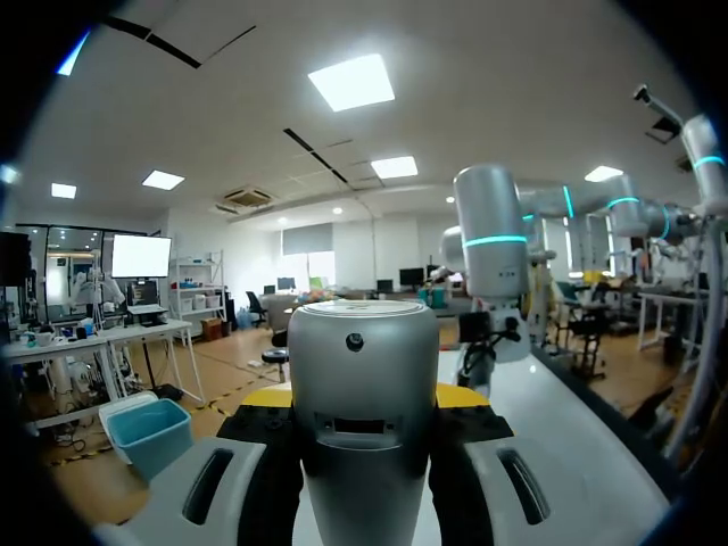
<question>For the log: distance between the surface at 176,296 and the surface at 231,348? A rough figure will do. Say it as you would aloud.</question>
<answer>one hundred fifty-three centimetres</answer>
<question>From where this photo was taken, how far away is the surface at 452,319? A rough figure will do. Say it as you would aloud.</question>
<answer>one hundred sixty-one centimetres</answer>
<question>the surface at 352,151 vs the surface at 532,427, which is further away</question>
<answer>the surface at 352,151</answer>
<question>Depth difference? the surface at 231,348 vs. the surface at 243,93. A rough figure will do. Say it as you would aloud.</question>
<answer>one hundred eighty-nine centimetres</answer>
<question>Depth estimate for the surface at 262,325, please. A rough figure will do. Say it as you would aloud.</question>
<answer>five hundred six centimetres</answer>
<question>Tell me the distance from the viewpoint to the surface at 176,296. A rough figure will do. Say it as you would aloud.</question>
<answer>three hundred thirty-three centimetres</answer>
